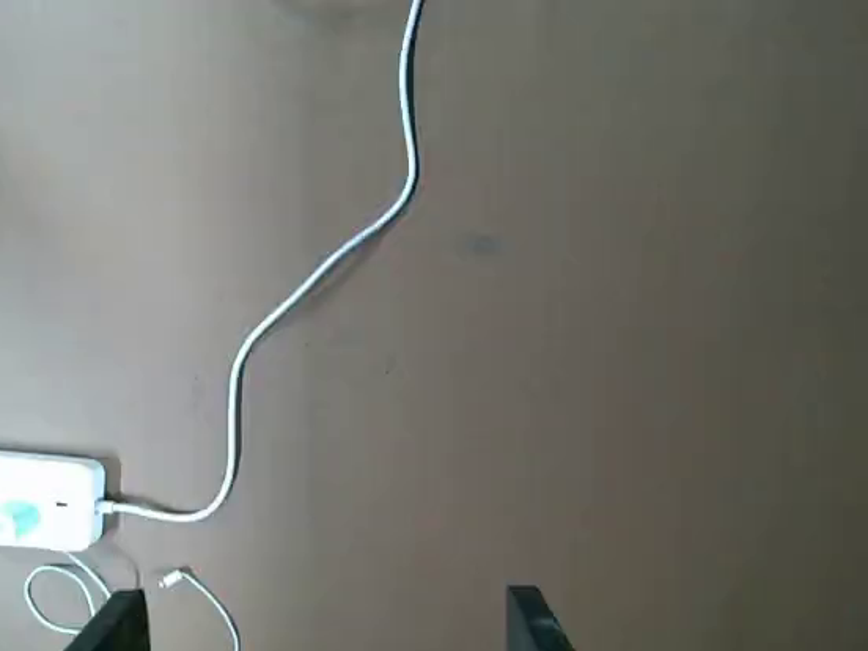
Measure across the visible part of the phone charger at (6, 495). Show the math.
Real size ≈ 9.3 cm
Opposite edges: (2, 544), (10, 452)
Apparent size = √((10 − 2)² + (544 − 452)²) = 92 px
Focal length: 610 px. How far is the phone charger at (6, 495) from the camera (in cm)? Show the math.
Distance = focal length × real size / apparent size = 610 × 9.3 / 92 = 61.7 cm
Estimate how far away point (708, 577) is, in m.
0.624
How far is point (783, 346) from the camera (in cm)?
60.4
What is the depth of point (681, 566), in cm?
62.4
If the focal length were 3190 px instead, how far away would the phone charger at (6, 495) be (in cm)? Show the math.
Distance = focal length × real size / apparent size = 3190 × 9.3 / 92 = 322.5 cm
